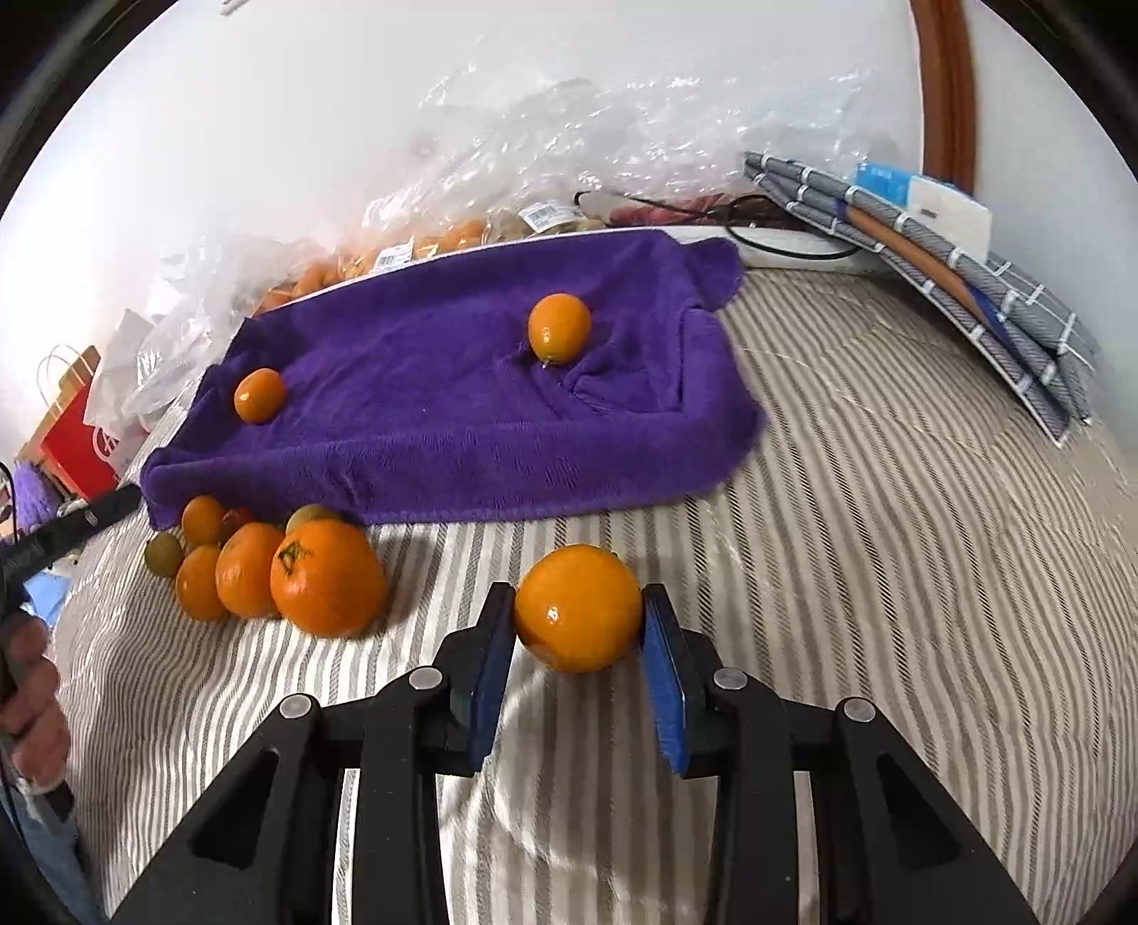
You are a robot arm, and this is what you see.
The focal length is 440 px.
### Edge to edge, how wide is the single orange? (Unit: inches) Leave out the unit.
1.2

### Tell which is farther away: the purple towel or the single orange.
purple towel

